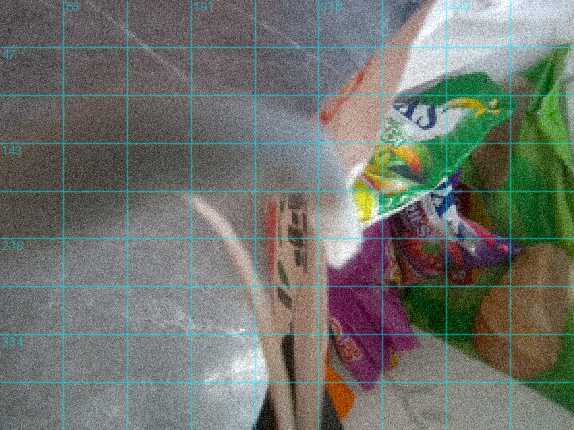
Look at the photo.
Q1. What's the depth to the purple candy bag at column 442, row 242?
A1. It's 164 mm away.

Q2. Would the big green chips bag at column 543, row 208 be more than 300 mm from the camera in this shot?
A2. No.

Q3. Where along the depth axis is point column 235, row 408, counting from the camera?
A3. Around 285 mm.

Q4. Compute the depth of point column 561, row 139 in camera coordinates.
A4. Around 121 mm.

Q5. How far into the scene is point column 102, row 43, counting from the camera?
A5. It's 283 mm away.

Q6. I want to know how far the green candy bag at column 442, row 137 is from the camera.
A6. The depth is 133 mm.

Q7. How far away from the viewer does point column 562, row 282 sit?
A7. The depth is 125 mm.

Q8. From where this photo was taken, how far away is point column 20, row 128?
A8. It's roughly 265 mm from the lens.

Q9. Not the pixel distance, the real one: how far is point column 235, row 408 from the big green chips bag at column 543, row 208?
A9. I get 335 mm.

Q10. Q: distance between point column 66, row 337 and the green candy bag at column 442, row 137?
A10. 377 mm or so.

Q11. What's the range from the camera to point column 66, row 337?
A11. Close to 262 mm.

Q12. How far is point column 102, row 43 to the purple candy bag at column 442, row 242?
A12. About 397 mm.

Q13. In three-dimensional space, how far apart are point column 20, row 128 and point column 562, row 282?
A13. It comes to 468 mm.

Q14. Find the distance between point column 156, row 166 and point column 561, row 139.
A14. That's roughly 339 mm.

